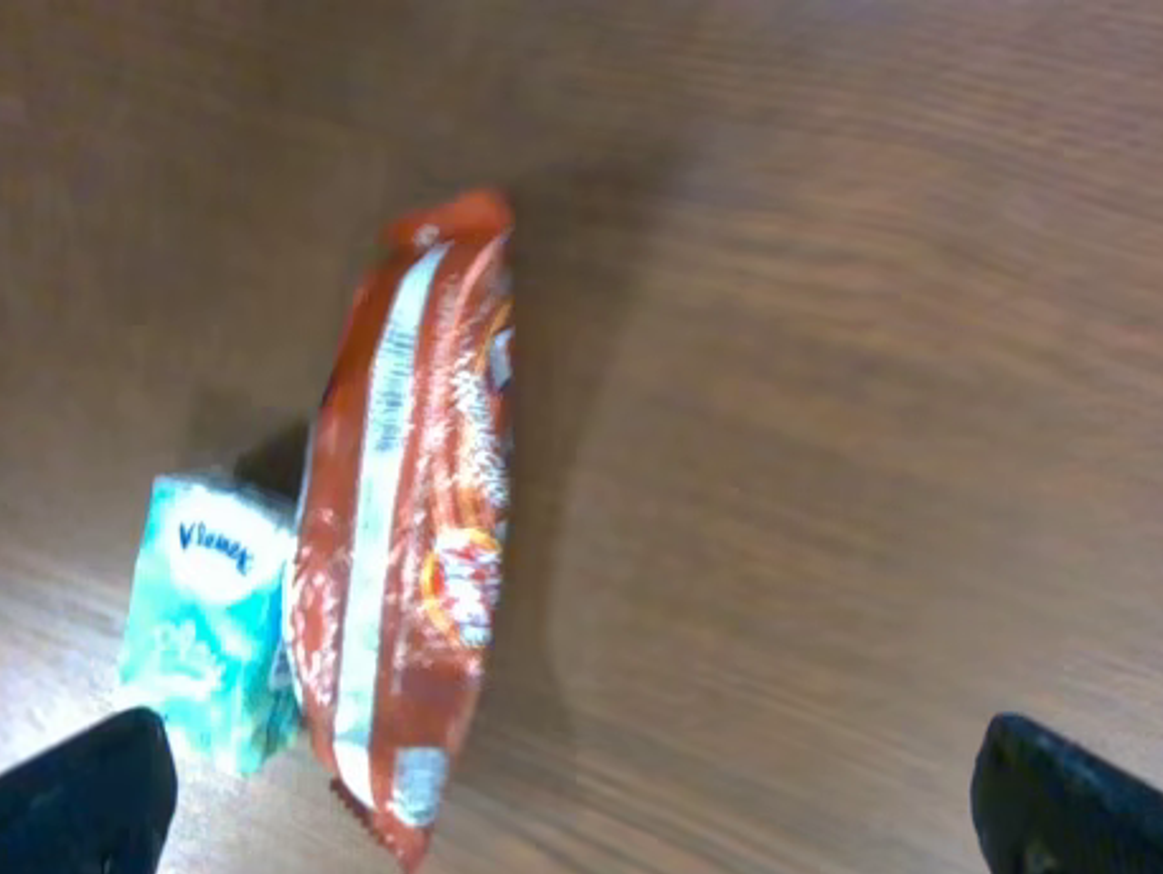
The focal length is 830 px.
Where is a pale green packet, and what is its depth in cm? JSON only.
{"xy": [201, 656], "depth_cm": 22.8}
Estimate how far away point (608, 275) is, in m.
0.22
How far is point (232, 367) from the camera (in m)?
0.26
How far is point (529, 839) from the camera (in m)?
0.24
